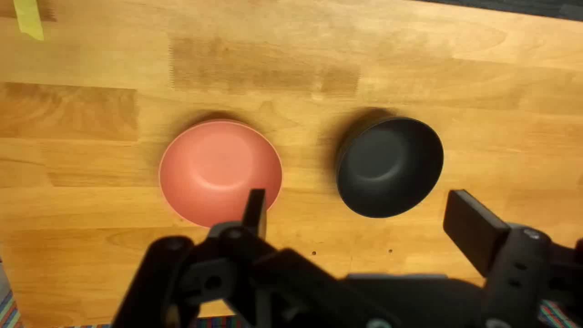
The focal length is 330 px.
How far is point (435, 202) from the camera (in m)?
0.655
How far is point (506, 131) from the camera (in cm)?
60.8
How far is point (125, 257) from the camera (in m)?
0.588
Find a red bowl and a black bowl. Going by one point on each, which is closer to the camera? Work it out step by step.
Red bowl: at (221, 162), depth ~ 53.4 cm
Black bowl: at (389, 164), depth ~ 58.8 cm
Compare the depths: 53.4 < 58.8
Closer to the camera: red bowl
